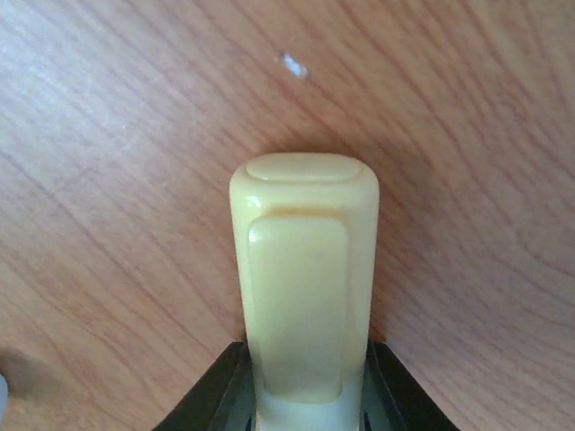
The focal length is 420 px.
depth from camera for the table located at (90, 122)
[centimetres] 7 centimetres
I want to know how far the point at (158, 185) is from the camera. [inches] 3 inches
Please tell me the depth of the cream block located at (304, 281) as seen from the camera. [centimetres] 7 centimetres
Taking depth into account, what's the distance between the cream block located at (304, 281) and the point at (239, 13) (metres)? 0.04 metres
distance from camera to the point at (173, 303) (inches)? 4 inches
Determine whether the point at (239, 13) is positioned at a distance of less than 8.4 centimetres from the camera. Yep
